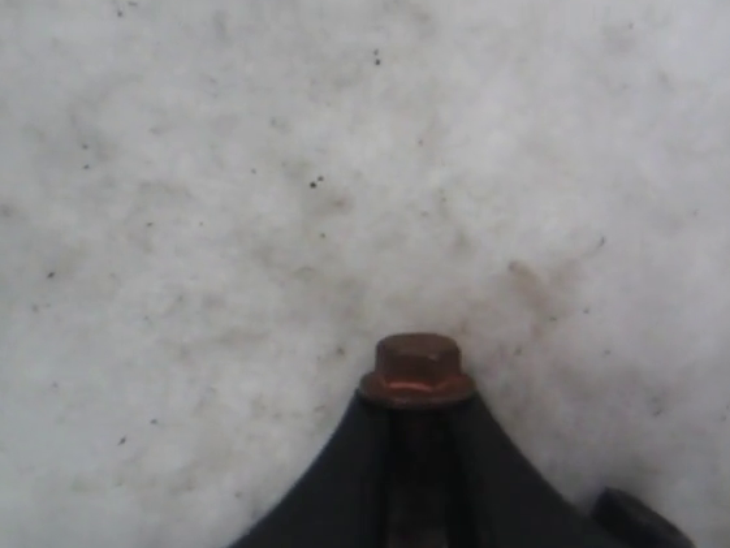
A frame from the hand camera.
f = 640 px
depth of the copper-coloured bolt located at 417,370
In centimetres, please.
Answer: Approximately 10.9 centimetres.
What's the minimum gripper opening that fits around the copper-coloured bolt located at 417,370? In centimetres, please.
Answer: Approximately 1.7 centimetres.
